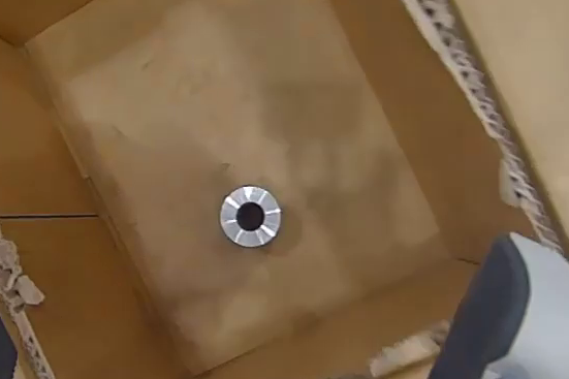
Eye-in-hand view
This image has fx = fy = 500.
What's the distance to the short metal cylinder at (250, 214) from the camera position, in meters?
0.324
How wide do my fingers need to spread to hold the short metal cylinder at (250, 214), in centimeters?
3.9
